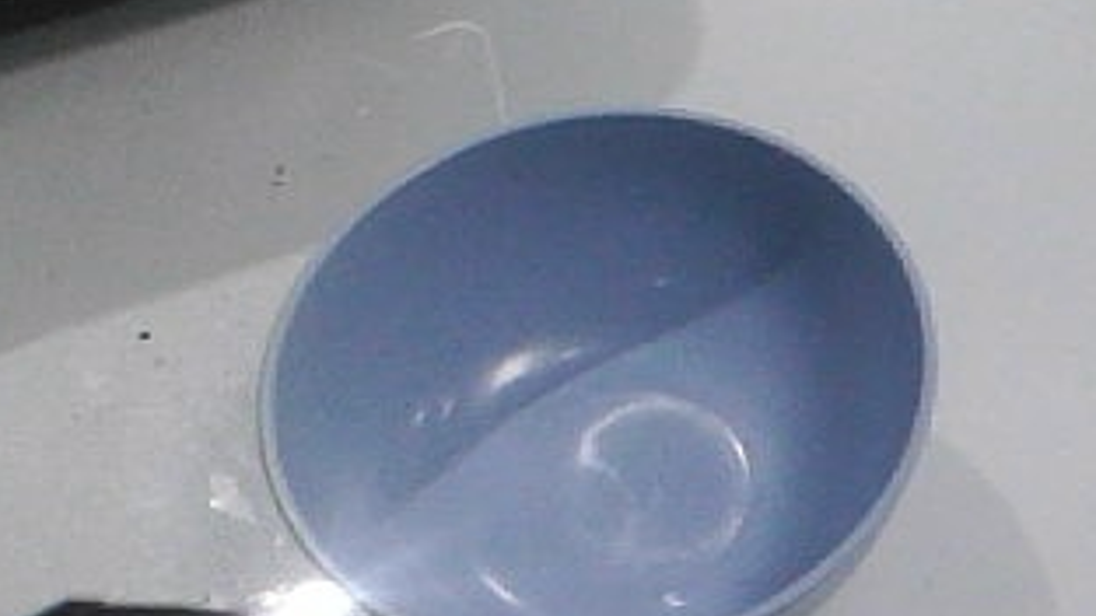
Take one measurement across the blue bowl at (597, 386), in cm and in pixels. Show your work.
Real size ≈ 13.2 cm
Edge pixels: (260, 392), (933, 392)
Size in pixels = 933 - 260 = 673 px
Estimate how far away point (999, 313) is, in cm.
40.9
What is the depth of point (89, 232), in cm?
44.0
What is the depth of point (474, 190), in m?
0.379
